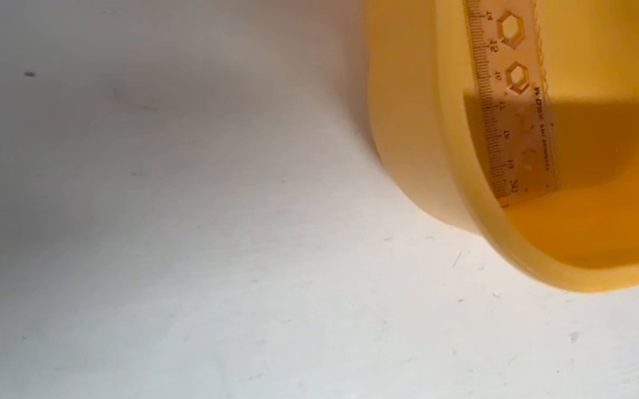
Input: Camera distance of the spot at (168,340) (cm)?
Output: about 15.9 cm
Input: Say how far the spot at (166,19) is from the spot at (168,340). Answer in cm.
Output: about 7.7 cm
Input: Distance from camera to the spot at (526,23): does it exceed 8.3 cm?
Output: yes
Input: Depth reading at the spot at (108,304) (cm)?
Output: about 15.4 cm
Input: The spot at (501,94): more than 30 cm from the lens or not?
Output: no
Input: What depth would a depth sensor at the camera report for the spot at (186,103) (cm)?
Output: about 15.6 cm
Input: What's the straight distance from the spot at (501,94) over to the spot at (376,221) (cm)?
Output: about 5.7 cm
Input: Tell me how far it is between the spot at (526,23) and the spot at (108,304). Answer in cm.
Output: about 14.4 cm
